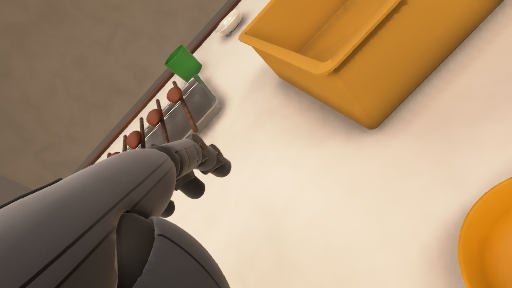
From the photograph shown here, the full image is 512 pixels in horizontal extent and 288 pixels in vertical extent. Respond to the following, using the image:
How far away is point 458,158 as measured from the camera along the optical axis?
319mm

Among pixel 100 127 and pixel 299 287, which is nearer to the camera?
pixel 299 287

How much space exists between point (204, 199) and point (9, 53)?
5.281 meters

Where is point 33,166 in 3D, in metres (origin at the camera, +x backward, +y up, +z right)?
(-5.095, -0.381, -3.771)

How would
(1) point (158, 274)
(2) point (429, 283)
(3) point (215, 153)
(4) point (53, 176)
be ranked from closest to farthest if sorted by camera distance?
(1) point (158, 274) < (3) point (215, 153) < (2) point (429, 283) < (4) point (53, 176)

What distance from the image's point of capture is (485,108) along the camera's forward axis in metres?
0.330

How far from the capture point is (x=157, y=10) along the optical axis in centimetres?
474.7

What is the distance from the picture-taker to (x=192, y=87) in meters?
1.027

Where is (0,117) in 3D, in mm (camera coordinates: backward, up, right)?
(-4631, 408, -3937)

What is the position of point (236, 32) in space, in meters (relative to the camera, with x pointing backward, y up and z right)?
(-1.089, 0.404, -0.071)

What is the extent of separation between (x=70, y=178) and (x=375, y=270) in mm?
309

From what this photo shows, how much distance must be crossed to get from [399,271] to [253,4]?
1.089 m

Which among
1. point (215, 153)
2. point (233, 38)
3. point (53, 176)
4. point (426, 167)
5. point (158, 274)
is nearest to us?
point (158, 274)

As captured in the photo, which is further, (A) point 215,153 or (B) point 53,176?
(B) point 53,176

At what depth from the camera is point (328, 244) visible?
36.2 cm

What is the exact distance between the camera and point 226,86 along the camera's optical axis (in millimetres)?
860

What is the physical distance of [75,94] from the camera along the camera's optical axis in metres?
4.852

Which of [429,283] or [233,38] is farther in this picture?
[233,38]

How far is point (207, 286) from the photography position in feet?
0.276

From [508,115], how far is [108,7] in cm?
527.5

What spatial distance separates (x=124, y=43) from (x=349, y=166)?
517.0cm

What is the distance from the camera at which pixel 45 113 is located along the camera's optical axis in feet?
15.812

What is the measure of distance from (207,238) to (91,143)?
550.5 cm
